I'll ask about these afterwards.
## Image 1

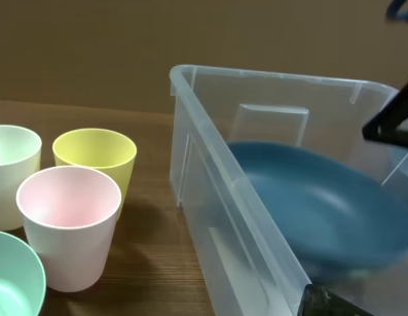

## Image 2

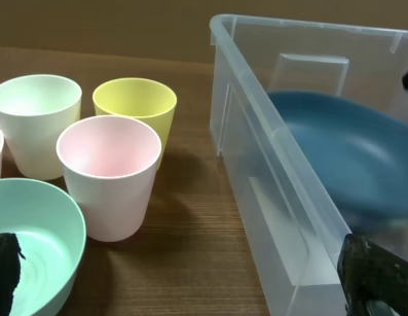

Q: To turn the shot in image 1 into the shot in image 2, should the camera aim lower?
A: yes
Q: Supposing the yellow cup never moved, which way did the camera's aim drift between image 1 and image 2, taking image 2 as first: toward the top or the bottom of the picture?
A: the top
